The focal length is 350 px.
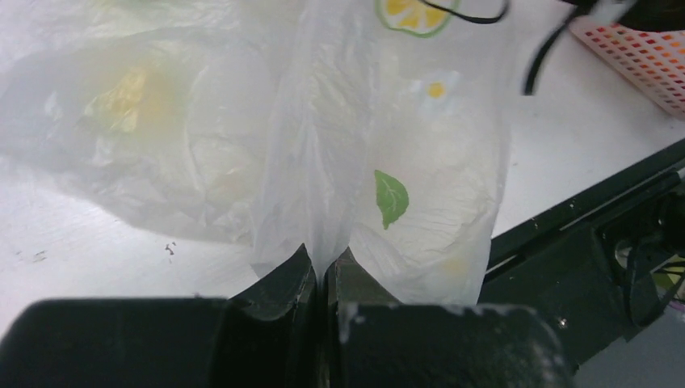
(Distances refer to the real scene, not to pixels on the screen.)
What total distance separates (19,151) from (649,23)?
37.3cm

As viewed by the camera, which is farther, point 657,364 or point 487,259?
point 657,364

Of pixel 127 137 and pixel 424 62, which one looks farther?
pixel 424 62

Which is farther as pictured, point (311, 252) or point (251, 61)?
point (251, 61)

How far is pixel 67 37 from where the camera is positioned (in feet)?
0.82

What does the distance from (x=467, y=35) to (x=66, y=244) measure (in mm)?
379

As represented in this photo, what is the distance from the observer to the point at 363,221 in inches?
11.91

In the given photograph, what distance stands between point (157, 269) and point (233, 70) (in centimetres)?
16.5

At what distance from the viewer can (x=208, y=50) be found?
0.28 meters

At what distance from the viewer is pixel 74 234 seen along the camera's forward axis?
0.809 ft

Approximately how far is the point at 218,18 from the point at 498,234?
31.4cm

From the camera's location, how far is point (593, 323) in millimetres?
362

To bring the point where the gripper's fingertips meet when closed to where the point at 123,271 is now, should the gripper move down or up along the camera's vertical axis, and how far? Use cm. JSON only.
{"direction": "down", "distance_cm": 3.6}

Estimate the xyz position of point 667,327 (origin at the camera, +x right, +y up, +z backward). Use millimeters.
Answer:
(370, -146, -391)

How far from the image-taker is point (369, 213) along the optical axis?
30.5 cm

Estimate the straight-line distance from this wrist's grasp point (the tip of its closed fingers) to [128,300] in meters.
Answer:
0.12

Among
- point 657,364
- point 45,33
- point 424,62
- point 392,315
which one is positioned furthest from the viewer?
point 657,364

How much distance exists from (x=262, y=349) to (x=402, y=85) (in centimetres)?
30.4

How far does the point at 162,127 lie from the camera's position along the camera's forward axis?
0.26 m

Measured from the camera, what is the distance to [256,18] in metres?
0.28

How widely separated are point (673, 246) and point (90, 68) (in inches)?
22.86

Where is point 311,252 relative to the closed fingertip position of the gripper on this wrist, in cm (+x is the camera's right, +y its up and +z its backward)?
(-0.4, -0.1, 3.6)

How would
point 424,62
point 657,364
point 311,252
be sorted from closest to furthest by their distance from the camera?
point 311,252, point 424,62, point 657,364

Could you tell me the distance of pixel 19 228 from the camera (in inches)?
9.37

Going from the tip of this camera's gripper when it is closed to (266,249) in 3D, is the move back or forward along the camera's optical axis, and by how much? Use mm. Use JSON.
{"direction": "forward", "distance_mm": 125}

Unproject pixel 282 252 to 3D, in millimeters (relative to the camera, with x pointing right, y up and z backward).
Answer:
(-46, -43, -276)

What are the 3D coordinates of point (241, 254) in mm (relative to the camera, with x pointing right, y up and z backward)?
(-79, -44, -277)
